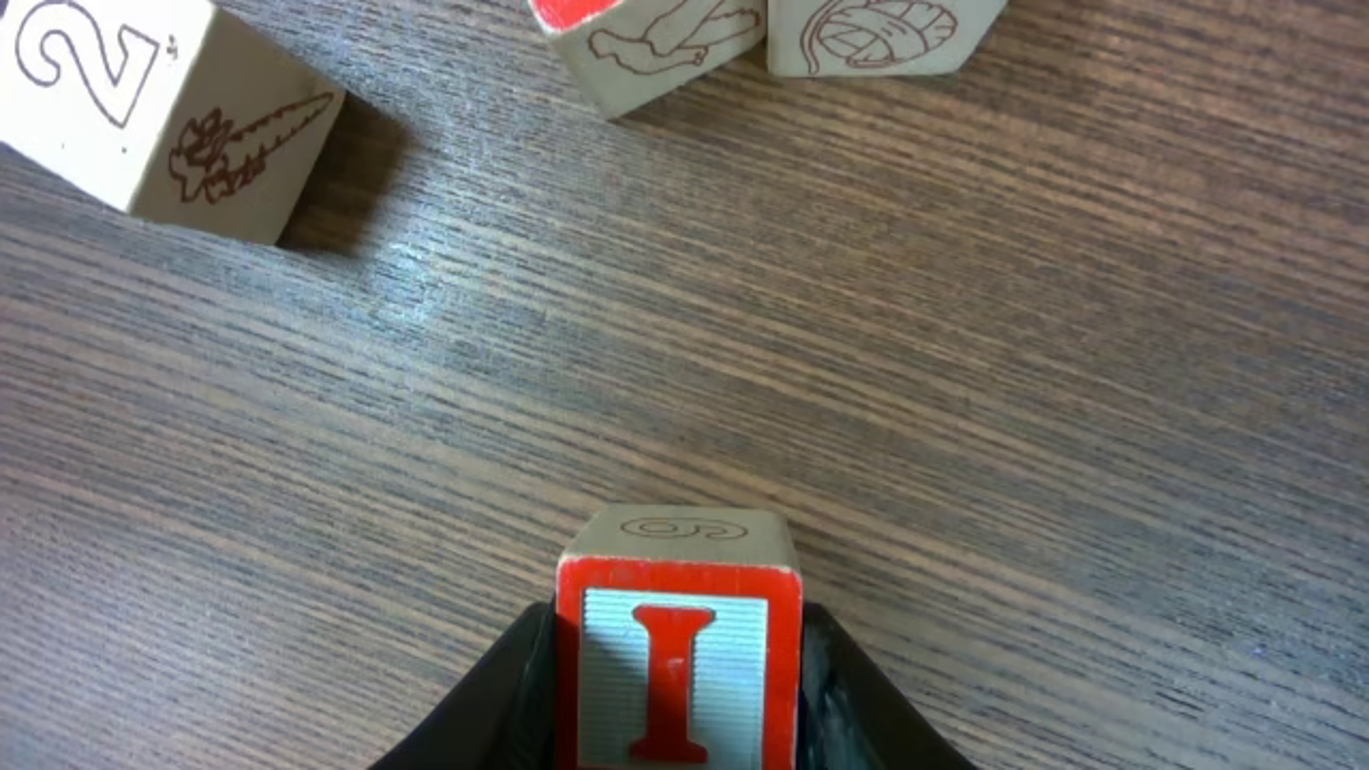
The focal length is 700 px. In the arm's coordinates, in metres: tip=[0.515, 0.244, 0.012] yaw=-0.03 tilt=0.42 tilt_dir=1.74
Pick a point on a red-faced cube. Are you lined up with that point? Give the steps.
Red-faced cube: at (677, 576)
Where the gripper would land: (676, 637)
Gap right in the picture ≈ 0.001 m
Gap up in the picture ≈ 0.012 m
Picture right, in the arm's axes = (cos(yaw), sin(yaw)) = (cos(-0.03), sin(-0.03)) = (1.000, -0.030)
Picture up, in the arm's axes = (-sin(yaw), cos(yaw)) = (0.030, 1.000)
Move = gap right · picture right + gap up · picture up = 0.001 · (1.000, -0.030) + 0.012 · (0.030, 1.000) = (0.001, 0.012) m
New position = tip + move = (0.515, 0.244) + (0.001, 0.012) = (0.516, 0.256) m
Distance to move = √(0.001² + 0.012²) = 0.012 m
Lined up (within 0.02 m)? 0.012 < 0.02, so yes
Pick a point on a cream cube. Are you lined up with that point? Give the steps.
Cream cube: at (159, 105)
Where the gripper would land: (676, 637)
Gap right in the picture ≈ -0.067 m
Gap up in the picture ≈ 0.070 m
Picture right, in the arm's axes = (cos(yaw), sin(yaw)) = (cos(-0.03), sin(-0.03)) = (1.000, -0.030)
Picture up, in the arm's axes = (-sin(yaw), cos(yaw)) = (0.030, 1.000)
Move = gap right · picture right + gap up · picture up = -0.067 · (1.000, -0.030) + 0.070 · (0.030, 1.000) = (-0.065, 0.072) m
New position = tip + move = (0.515, 0.244) + (-0.065, 0.072) = (0.450, 0.316) m
Distance to move = √((-0.065)² + 0.072²) = 0.097 m
Lined up (within 0.02 m)? 0.097 ≥ 0.02, so no
